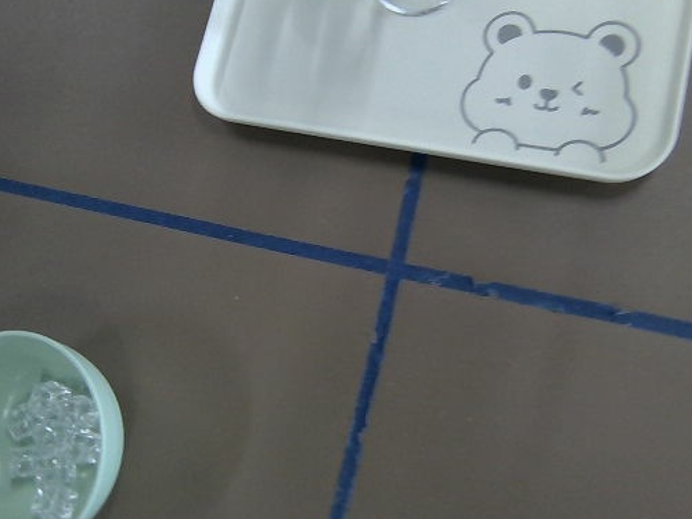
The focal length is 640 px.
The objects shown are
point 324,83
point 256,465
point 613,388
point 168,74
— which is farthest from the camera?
point 168,74

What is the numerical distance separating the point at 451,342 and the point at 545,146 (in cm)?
13.1

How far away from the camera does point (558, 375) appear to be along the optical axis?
1.186 feet

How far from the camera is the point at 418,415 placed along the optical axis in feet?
1.23

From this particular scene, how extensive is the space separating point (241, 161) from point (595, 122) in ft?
0.74

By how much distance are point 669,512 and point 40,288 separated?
42.0 centimetres

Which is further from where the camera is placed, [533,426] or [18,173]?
[18,173]

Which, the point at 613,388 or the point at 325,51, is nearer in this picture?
the point at 613,388

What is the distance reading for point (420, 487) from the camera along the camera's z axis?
0.37 m

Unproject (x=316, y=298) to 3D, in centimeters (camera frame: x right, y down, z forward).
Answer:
(-1.9, 2.5, 40.4)

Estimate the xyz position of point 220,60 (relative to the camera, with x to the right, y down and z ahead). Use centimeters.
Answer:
(-8.6, -13.7, 44.4)

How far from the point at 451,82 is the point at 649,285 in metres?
0.17

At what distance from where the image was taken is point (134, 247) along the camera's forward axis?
44.2 centimetres

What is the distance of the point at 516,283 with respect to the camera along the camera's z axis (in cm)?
37.6

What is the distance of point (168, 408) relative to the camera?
0.41 m

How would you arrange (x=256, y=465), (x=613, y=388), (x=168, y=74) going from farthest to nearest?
(x=168, y=74), (x=256, y=465), (x=613, y=388)

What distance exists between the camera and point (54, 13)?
19.57 inches

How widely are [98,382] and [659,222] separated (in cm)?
34.2

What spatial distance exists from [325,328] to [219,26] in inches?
8.79

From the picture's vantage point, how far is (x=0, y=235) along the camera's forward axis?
471 mm

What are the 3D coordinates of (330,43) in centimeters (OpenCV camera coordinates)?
(-1.1, -14.5, 43.2)

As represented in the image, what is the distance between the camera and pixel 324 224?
0.41 meters
